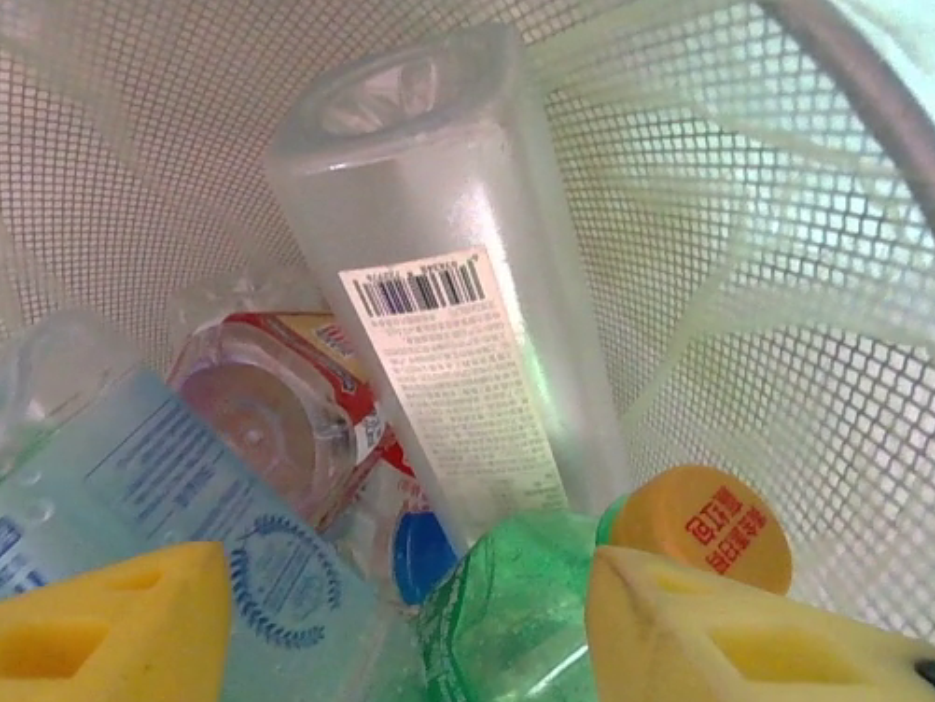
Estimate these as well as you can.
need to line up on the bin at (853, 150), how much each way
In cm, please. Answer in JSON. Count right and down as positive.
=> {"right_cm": 7.2, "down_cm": -4.3}
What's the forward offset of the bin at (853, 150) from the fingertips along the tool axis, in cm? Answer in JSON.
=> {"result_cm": 5.0}
